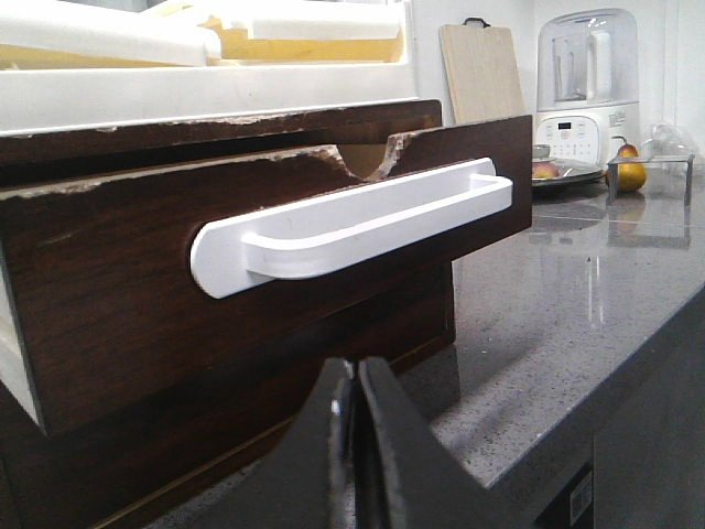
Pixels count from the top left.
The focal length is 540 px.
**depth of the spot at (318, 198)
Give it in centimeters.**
24 centimeters.

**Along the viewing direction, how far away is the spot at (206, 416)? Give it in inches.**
12 inches.

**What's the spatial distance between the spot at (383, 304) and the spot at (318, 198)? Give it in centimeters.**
18 centimeters.

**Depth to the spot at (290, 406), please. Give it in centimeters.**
35 centimeters.

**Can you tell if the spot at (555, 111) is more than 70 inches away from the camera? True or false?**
False.

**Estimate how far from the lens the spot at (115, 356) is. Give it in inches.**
7 inches.

